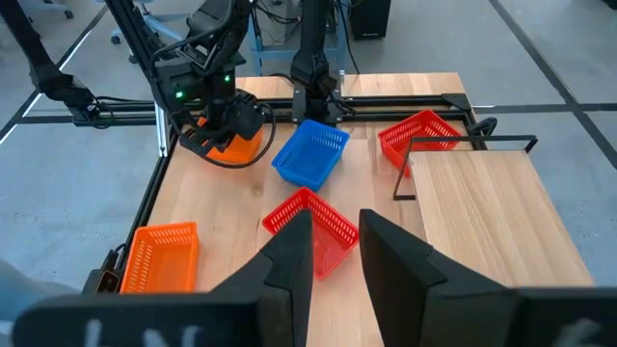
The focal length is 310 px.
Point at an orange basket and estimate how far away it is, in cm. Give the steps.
Position in the image: (161, 266)
Opposite edges: (129, 257), (197, 257)
Apparent span = 197 − 129 = 68 px
True span ≈ 11.7 cm
Depth = focal length × true span / apparent span = 310 × 11.7 / 68 = 53.3 cm
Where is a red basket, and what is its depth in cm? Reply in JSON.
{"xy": [335, 231], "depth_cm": 59.9}
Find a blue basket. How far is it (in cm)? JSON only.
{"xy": [305, 160], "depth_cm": 71.5}
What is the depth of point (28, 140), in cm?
197.2
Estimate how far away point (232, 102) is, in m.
0.54
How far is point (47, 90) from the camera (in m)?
0.69
